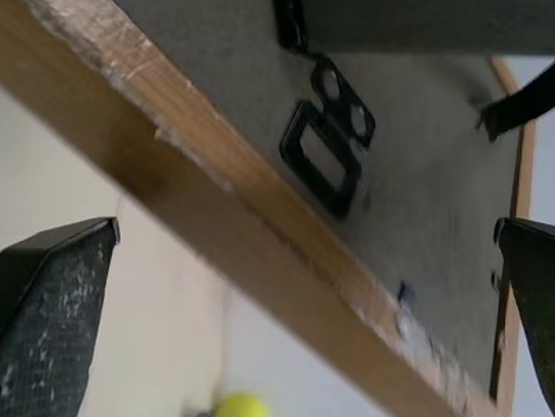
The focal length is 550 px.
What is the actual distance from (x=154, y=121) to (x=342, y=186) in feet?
0.159

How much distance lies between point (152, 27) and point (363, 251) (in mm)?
61

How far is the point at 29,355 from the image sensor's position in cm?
6.5

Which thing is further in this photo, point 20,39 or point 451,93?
point 451,93

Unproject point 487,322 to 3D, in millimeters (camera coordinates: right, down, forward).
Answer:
(62, 34, 162)

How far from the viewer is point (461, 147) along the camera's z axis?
181 millimetres

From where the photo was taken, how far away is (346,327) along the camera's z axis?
0.111 metres

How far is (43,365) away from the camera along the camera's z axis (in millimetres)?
69

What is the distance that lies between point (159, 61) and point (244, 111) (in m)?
0.019

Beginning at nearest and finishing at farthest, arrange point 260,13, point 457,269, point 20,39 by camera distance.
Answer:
point 20,39 → point 260,13 → point 457,269

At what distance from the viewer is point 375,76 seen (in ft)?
0.470

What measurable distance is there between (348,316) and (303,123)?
3.9cm

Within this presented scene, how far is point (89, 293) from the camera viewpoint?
0.276 feet

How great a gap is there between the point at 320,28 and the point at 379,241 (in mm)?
48

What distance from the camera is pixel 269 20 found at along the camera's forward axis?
0.109 meters

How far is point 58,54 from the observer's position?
0.075 metres

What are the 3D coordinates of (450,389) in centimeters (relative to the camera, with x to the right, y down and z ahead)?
(4.1, 4.3, 13.1)

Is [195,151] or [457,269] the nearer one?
[195,151]

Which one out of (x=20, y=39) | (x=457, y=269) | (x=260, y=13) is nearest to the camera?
(x=20, y=39)

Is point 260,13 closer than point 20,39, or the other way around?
point 20,39

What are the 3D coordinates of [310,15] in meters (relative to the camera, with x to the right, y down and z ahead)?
(0.007, -0.040, 0.113)

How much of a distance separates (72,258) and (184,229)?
25mm

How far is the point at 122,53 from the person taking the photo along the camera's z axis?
0.079 meters
